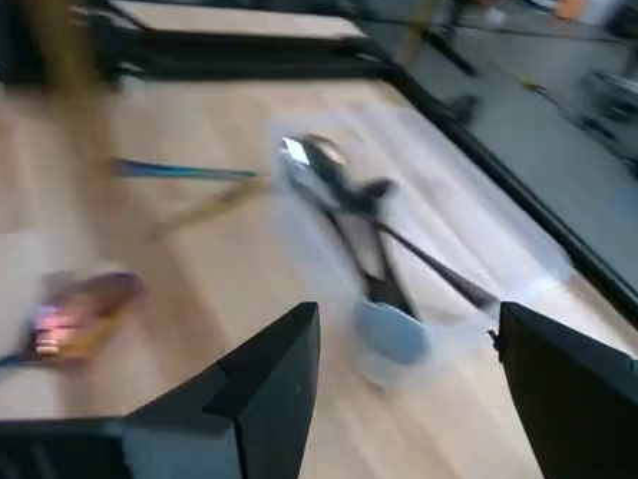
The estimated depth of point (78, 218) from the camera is 13 in.
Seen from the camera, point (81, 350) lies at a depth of 10 in.
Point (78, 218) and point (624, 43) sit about 209 in from each other.
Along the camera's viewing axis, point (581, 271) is 16 in out.
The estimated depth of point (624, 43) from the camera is 165 in.
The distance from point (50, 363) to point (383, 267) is 8 in.
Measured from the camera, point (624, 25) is 161 in away.
